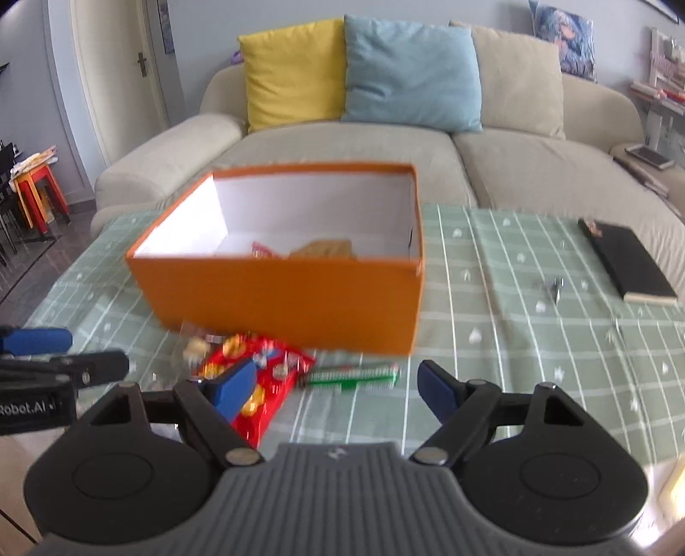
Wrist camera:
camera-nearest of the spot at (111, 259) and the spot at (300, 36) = The spot at (111, 259).
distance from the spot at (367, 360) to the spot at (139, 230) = 21.2 inches.
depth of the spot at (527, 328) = 12.3 inches.
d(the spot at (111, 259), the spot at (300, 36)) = 35.9 inches.
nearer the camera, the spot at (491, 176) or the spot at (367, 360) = The spot at (367, 360).
